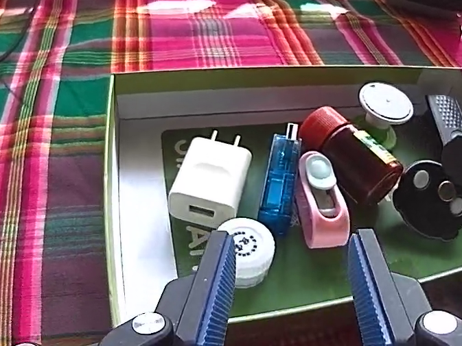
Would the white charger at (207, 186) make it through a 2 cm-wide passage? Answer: No.
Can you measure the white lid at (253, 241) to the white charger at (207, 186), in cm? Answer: 3.5 cm.
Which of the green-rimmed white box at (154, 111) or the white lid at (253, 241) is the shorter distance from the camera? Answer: The white lid.
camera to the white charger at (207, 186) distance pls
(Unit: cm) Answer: 19.4 cm.
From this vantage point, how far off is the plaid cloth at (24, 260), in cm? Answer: 16.7 cm.
